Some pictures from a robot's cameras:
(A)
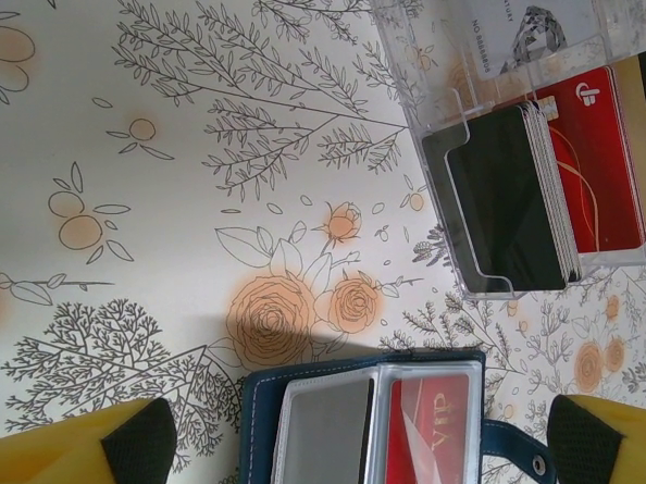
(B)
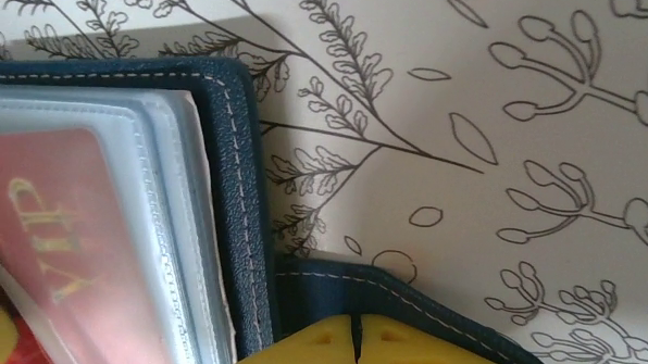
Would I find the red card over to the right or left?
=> left
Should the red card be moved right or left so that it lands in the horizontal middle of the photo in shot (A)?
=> left
